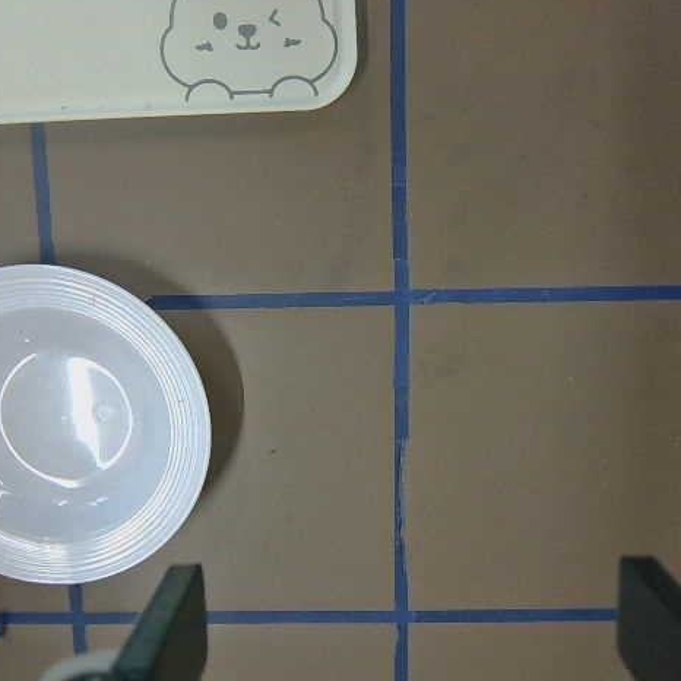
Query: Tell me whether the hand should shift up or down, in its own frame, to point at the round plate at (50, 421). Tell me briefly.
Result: Go down.
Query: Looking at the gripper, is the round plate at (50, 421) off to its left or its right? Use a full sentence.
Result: In the photo, the round plate is found to the left of the gripper.
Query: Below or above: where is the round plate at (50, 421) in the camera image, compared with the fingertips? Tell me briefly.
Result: In the camera image, the round plate at (50, 421) is above the fingertips.
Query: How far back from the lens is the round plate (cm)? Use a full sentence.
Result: The distance from the camera to the round plate is 48.6 cm.
